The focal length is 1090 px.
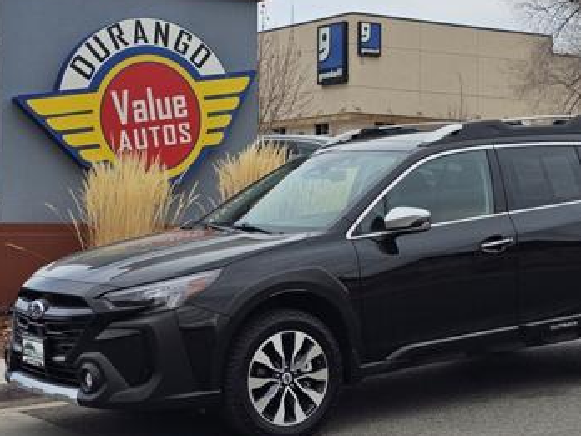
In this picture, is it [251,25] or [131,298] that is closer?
[131,298]

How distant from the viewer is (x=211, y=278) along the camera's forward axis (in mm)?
6350

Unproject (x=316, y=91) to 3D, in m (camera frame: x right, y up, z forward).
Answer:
(1.18, 5.77, 49.72)

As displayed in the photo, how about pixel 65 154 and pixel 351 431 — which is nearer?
pixel 351 431

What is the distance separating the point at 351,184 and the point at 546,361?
8.73ft

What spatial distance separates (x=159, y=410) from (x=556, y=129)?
3.70 m

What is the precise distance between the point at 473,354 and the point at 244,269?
1.75m

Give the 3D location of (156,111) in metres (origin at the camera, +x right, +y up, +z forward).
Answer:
(-1.42, 1.13, 11.68)

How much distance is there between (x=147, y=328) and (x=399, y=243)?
172 cm

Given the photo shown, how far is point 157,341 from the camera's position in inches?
243

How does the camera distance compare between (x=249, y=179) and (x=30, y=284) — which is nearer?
(x=30, y=284)

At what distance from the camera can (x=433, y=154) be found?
735 cm

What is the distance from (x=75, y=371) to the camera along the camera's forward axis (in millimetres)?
6381

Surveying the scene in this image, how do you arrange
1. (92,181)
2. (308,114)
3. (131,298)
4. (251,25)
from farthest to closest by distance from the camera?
(308,114) > (251,25) > (92,181) > (131,298)

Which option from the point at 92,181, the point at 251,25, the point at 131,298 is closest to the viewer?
the point at 131,298

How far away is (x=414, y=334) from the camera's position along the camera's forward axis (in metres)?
6.93

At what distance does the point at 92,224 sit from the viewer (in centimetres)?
1046

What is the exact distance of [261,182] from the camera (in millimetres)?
8164

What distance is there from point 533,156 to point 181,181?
507 centimetres

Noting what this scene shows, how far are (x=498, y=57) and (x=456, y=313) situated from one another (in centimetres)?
4828

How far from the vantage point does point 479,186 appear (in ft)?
24.4

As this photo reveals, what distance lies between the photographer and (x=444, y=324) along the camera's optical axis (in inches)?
276

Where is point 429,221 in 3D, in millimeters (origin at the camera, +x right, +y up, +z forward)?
(906, -22, 7077)
